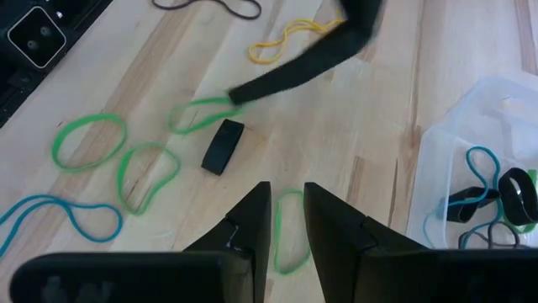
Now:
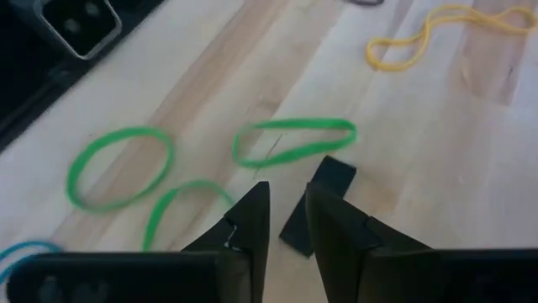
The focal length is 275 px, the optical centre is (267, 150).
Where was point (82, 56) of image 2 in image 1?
[41, 67]
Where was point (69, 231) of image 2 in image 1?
[62, 185]
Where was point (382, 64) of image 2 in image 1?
[259, 60]
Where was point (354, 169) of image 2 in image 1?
[242, 124]
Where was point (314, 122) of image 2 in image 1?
[218, 100]
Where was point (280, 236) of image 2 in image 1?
[202, 166]
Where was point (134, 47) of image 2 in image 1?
[79, 56]
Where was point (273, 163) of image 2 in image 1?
[194, 128]
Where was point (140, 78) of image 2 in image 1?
[90, 80]
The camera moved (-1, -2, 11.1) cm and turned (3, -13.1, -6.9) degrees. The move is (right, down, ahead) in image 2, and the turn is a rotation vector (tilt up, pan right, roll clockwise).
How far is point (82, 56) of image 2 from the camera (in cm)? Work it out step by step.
Match in image 1: (41, 67)
Lens distortion: small
With the camera's turn undone = (41, 67) rotated by (-3, 13.1, 6.9) degrees = (142, 73)
Shift in x = 142 − 82 = 60 px
Pixels from centre = 142 − 267 = -125 px
Depth = (focal length × move right − pixels from centre × move ahead) / shift = (275 × (-1) − (-125) × 11.1) / 60 = (-275 − (-1387.5)) / 60 = 1112.5 / 60 = 18.5 cm
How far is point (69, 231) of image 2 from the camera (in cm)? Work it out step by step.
Match in image 1: (62, 185)
Lens distortion: small
With the camera's turn undone = (62, 185) rotated by (-3, 13.1, 6.9) degrees = (143, 176)
Shift in x = 143 − 69 = 74 px
Pixels from centre = 143 − 267 = -124 px
Depth = (focal length × move right − pixels from centre × move ahead) / shift = (275 × (-1) − (-124) × 11.1) / 74 = (-275 − (-1376.4)) / 74 = 1101.4 / 74 = 14.9 cm
